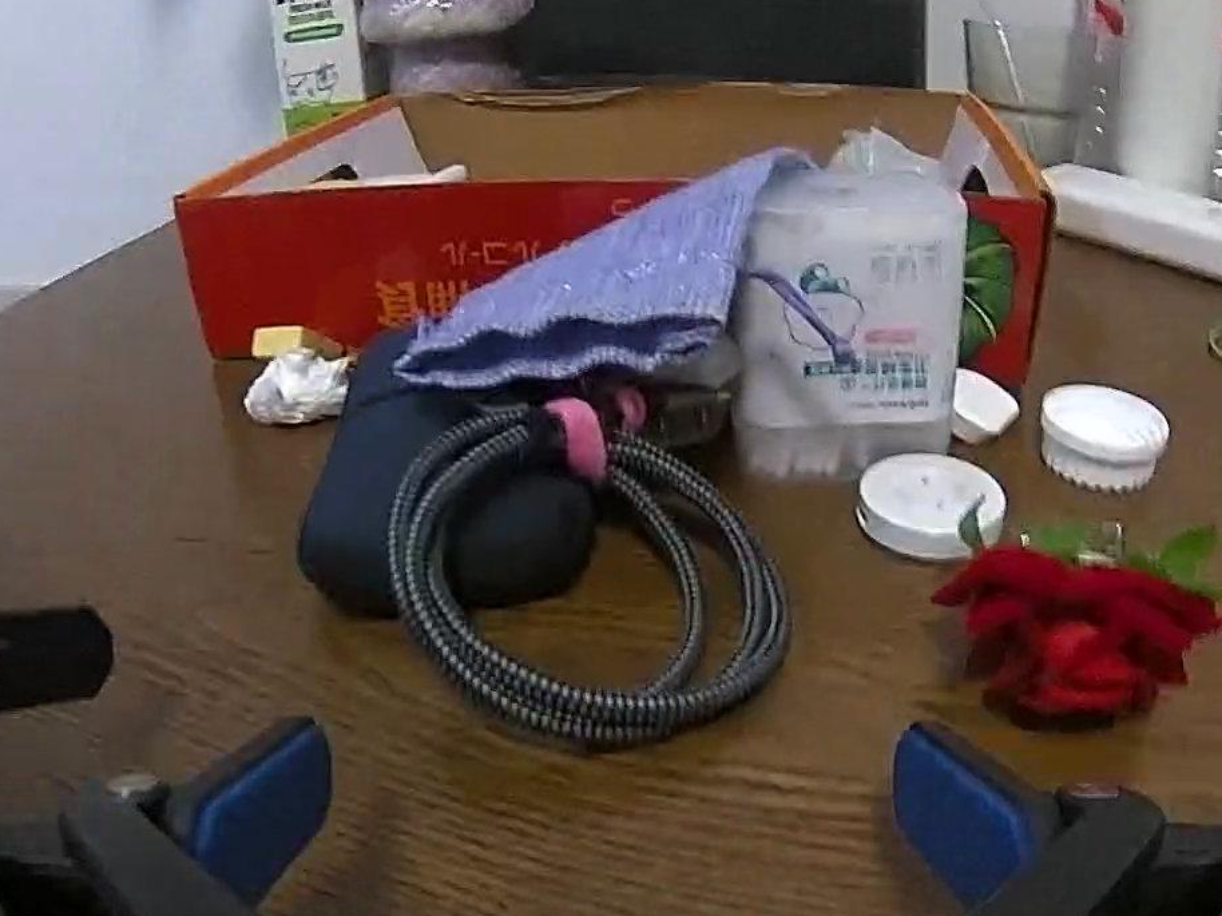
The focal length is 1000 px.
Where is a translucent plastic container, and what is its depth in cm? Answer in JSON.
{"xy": [869, 246], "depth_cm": 24.5}
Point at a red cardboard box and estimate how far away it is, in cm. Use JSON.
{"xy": [290, 234], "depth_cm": 34.5}
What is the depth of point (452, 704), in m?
0.211
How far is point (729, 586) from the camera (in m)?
0.242
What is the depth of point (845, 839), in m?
0.173
